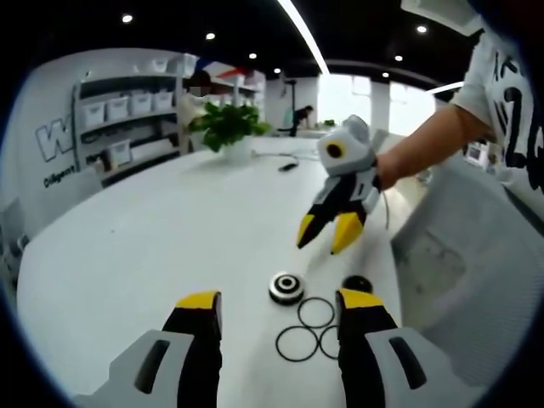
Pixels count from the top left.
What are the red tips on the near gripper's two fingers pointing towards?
The near gripper's fingertips are yellow, not red.
Judging by depth only, is the surface at (160, 312) nearer to the viewer than the potted plant at (228, 127)?
Yes
Give an estimate of the distance between the surface at (237, 338) and the potted plant at (228, 127). (in centimeters)
75.8
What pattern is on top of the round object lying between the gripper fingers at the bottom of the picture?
Black and white concentric rings
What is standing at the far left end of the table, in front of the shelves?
A leafy green plant
